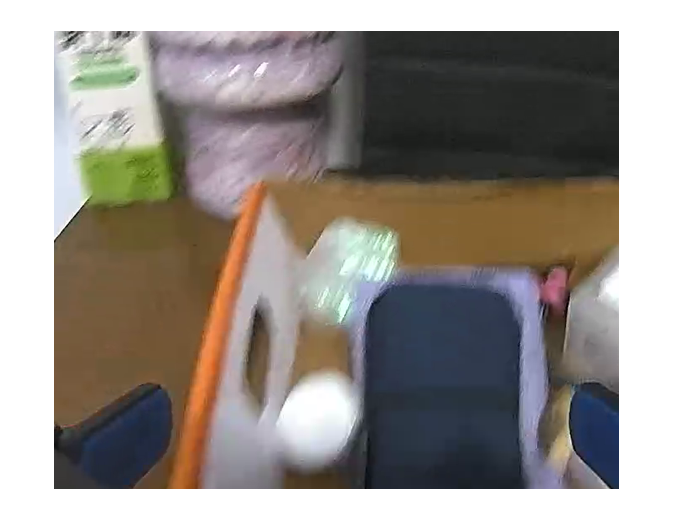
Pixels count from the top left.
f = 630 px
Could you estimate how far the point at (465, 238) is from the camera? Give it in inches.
15.2 inches
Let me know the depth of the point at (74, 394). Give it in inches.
13.1 inches
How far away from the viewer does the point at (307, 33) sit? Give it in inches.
15.4 inches
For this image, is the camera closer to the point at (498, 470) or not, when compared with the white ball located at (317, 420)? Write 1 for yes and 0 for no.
1
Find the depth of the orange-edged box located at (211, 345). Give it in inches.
10.2 inches
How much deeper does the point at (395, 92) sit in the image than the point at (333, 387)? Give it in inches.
4.2 inches
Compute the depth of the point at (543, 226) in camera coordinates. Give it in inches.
14.8 inches
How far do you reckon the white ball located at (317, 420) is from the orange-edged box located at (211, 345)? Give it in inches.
2.4 inches
